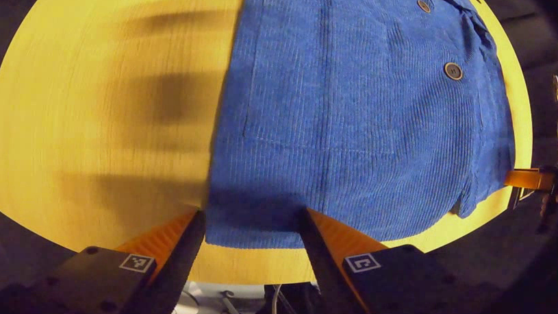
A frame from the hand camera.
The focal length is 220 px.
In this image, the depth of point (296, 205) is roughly 6 inches.
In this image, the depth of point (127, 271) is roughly 2 inches.
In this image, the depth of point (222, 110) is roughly 6 inches.
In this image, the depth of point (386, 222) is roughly 7 inches.
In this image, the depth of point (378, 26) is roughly 6 inches.
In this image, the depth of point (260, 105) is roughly 6 inches.
